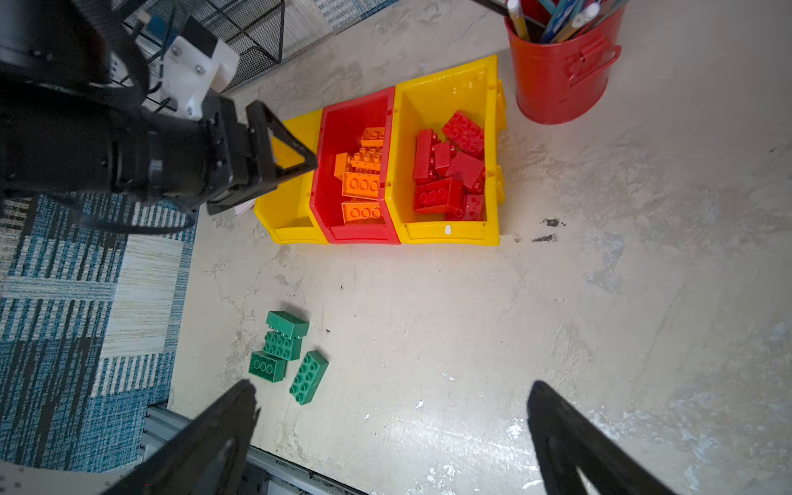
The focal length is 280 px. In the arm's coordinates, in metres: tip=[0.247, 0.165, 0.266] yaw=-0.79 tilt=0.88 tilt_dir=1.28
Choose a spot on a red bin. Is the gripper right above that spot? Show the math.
Red bin: pixel (562, 71)
Where the gripper would land: (503, 350)
Gap right in the image: about 0.089 m
Gap up in the image: about 0.229 m
Image right, in the arm's axes = (cos(yaw), sin(yaw)) = (cos(-0.79), sin(-0.79)) = (0.704, -0.710)
Image up, in the arm's axes = (-sin(yaw), cos(yaw)) = (0.710, 0.704)
Move = gap right * image right + gap up * image up = 0.089 * (0.704, -0.710) + 0.229 * (0.710, 0.704) = (0.225, 0.098) m
Target = tip + move = (0.247, 0.165) + (0.225, 0.098) = (0.472, 0.263) m
Length of the move = sqrt(0.225^2 + 0.098^2) = 0.245 m
Lined up (within 0.02 m)? 0.245 >= 0.02, so no
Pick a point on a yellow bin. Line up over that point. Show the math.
Yellow bin: pixel (466, 88)
Where the gripper would land: (503, 350)
Gap right in the image: about -0.001 m
Gap up in the image: about 0.273 m
Image right, in the arm's axes = (cos(yaw), sin(yaw)) = (cos(-0.79), sin(-0.79)) = (0.704, -0.710)
Image up, in the arm's axes = (-sin(yaw), cos(yaw)) = (0.710, 0.704)
Move = gap right * image right + gap up * image up = -0.001 * (0.704, -0.710) + 0.273 * (0.710, 0.704) = (0.193, 0.193) m
Target = tip + move = (0.247, 0.165) + (0.193, 0.193) = (0.440, 0.358) m
Length of the move = sqrt(0.193^2 + 0.193^2) = 0.273 m
Lined up before the move (within 0.02 m)? 0.273 >= 0.02, so no
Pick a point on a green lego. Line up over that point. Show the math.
Green lego: pixel (314, 363)
Where the gripper would land: (503, 350)
Gap right in the image: about -0.257 m
Gap up in the image: about -0.024 m
Image right, in the arm's axes = (cos(yaw), sin(yaw)) = (cos(-0.79), sin(-0.79)) = (0.704, -0.710)
Image up, in the arm's axes = (-sin(yaw), cos(yaw)) = (0.710, 0.704)
Move = gap right * image right + gap up * image up = -0.257 * (0.704, -0.710) + (-0.024) * (0.710, 0.704) = (-0.198, 0.166) m
Target = tip + move = (0.247, 0.165) + (-0.198, 0.166) = (0.049, 0.331) m
Length of the move = sqrt((-0.198)^2 + 0.166^2) = 0.258 m
Lined up before the move (within 0.02 m)? 0.258 >= 0.02, so no
